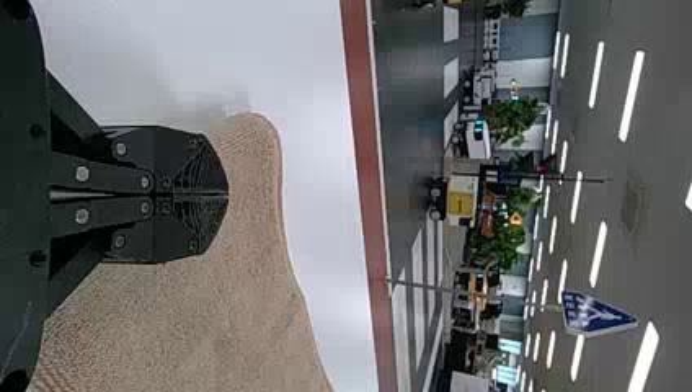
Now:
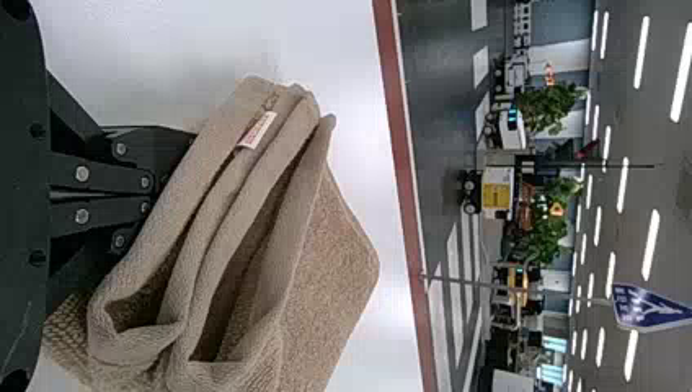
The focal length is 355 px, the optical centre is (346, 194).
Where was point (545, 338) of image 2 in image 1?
[502, 341]
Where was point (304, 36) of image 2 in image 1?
[272, 64]
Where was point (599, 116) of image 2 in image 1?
[558, 131]
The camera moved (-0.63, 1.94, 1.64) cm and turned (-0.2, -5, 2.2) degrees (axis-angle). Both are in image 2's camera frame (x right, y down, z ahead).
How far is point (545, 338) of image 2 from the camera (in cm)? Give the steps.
Match in image 1: (502, 341)
Lens distortion: small
Corrected for the turn = (502, 341) rotated by (0.2, 5, -2.2) degrees = (546, 339)
Parallax in x = 546 − 545 = 1 px, too small to triangulate
Depth ≈ 804.3 cm
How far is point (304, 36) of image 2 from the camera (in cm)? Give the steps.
Match in image 1: (272, 64)
Lens distortion: small
Corrected for the turn = (272, 64) rotated by (0.2, 5, -2.2) degrees = (299, 67)
Parallax in y = 67 − 36 = 31 px
Pixels from centre = 67 − 194 = -127 px
Depth = (focal length × move down − pixels from centre × move ahead) / parallax = (355 × 1.94 − (-127) × 1.64) / 31 = (688.7 − (-208.28)) / 31 = 896.98 / 31 = 28.9 cm
